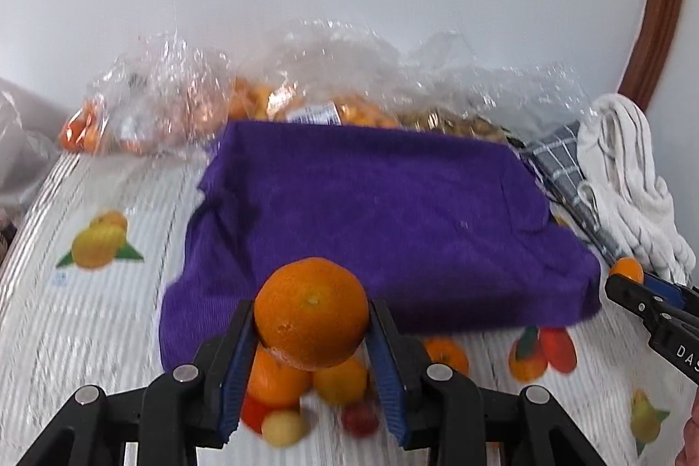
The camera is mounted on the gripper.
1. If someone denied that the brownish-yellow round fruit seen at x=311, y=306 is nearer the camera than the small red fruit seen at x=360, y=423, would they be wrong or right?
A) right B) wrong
B
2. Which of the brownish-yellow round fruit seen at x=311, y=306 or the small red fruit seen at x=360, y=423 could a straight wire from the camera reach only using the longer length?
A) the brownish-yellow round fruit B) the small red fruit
B
